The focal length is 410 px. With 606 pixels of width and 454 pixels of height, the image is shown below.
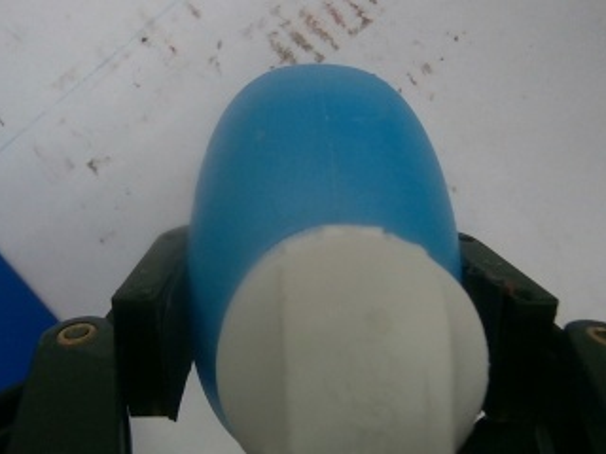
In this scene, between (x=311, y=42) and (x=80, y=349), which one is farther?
(x=311, y=42)

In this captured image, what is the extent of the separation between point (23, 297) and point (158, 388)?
0.192 meters

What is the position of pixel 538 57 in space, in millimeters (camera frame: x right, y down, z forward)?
(130, -94, 237)

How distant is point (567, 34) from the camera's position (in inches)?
9.34

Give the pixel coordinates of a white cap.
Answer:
[351,341]

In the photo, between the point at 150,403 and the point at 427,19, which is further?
the point at 427,19

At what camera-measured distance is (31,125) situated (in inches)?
8.69

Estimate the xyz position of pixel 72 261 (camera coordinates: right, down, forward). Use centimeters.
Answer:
(-13.3, 2.0, 22.8)

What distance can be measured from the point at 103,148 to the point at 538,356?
0.225m

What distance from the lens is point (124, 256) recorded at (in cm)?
23.0

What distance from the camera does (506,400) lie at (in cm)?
7.8

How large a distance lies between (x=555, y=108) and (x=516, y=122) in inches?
0.91

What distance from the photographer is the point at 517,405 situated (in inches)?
3.06

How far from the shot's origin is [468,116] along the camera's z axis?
0.238 m

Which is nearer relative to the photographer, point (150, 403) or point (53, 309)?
point (150, 403)

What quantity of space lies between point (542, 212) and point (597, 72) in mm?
82

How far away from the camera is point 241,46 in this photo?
0.226 m

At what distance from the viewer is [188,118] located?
227 mm
